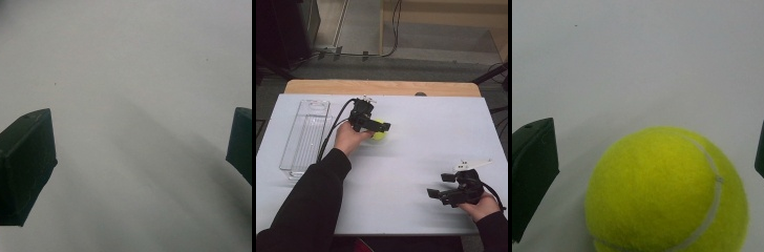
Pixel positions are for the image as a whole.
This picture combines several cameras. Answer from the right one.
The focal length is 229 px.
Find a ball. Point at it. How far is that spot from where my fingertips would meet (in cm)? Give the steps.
Where the fingertips would meet: at (653, 130), depth ≈ 11.2 cm
Ball: at (666, 192), depth ≈ 7.0 cm
Ahead = object depth - fingertip depth = 7.0 - 11.2 = -4.2 cm
Right of the fingertips ≈ 0.1 cm
Down from the fingertips ≈ 1.8 cm
Straight-line distance = √(ahead² + right² + down²) = √((-4.2)² + 0.1² + 1.8²) = 4.6 cm
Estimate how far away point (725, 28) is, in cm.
21.2
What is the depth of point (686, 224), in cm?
6.8
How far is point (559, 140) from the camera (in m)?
0.14
